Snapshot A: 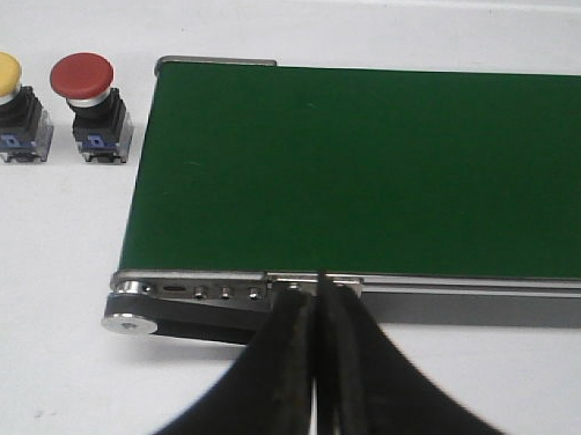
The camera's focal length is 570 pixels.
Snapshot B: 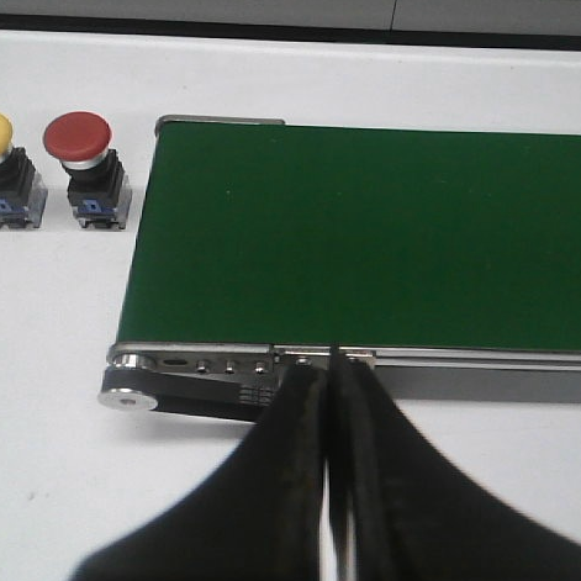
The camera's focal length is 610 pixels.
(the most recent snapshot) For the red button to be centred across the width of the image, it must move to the right.
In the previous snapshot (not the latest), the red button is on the left.
